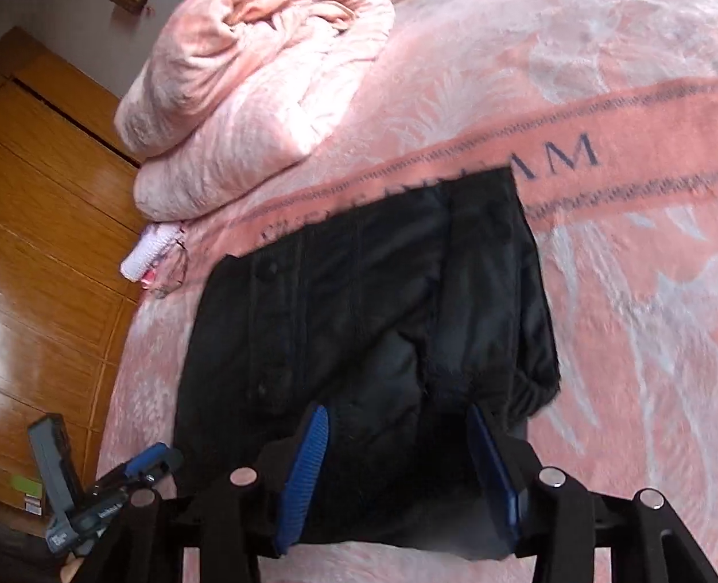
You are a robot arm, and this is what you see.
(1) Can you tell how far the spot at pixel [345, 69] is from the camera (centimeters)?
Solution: 54.1 cm
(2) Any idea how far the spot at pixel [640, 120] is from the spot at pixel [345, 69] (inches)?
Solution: 19.7 in
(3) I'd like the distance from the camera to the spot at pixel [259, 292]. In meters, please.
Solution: 0.237 m
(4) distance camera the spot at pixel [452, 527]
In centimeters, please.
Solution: 12.6 cm
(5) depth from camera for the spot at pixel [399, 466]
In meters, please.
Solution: 0.137 m
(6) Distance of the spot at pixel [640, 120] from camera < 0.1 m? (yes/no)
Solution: no
